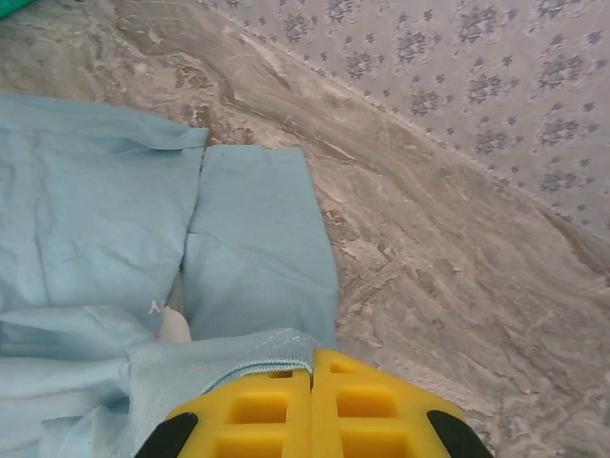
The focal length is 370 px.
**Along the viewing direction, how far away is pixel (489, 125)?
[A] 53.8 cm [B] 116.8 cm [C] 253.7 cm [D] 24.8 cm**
[A]

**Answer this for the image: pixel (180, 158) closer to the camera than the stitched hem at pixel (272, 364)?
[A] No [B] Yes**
[A]

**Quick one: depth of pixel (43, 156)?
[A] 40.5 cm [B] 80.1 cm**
[A]

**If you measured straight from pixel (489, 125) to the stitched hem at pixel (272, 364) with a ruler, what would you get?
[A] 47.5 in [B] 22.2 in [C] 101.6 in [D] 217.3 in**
[B]

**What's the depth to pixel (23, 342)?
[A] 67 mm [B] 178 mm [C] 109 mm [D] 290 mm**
[D]

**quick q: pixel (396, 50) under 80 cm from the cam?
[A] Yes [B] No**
[A]

